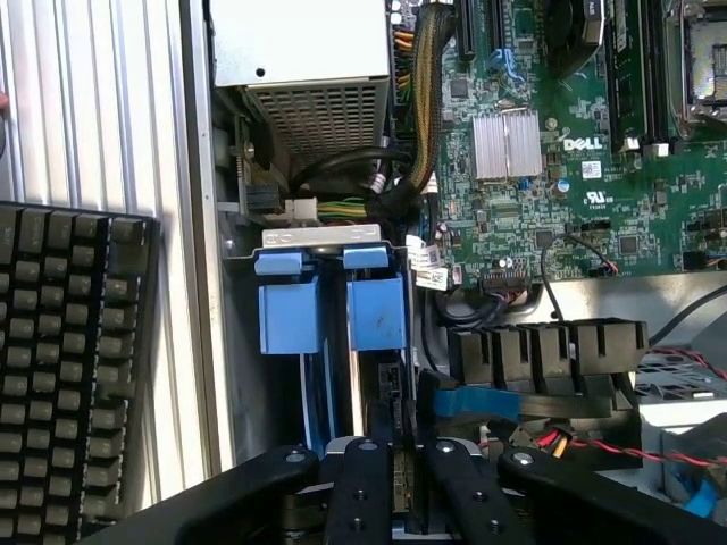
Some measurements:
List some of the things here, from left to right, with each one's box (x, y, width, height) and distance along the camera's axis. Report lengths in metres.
1. black keyboard: [0, 202, 160, 343], 0.293 m
2. black cable bundle: [289, 146, 122, 48], 0.224 m
3. black cable bundle: [366, 3, 90, 216], 0.225 m
4. black cable bundle: [420, 193, 18, 176], 0.253 m
5. black cable bundle: [434, 288, 75, 42], 0.297 m
6. green motherboard: [437, 0, 290, 286], 0.307 m
7. silver heat sink: [470, 110, 73, 73], 0.298 m
8. black cable bundle: [649, 285, 78, 62], 0.279 m

